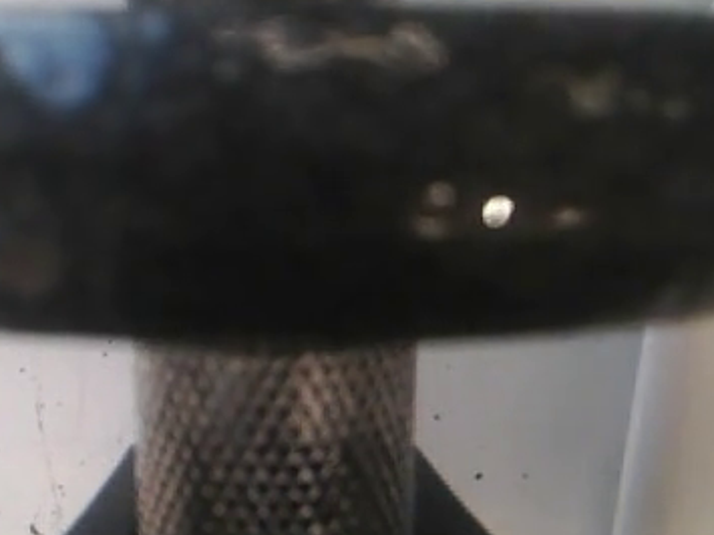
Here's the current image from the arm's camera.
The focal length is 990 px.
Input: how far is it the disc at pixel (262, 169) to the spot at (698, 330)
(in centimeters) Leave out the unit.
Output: 11.8
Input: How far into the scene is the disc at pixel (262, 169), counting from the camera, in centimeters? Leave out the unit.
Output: 5.9
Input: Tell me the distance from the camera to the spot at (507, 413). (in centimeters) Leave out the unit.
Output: 16.2
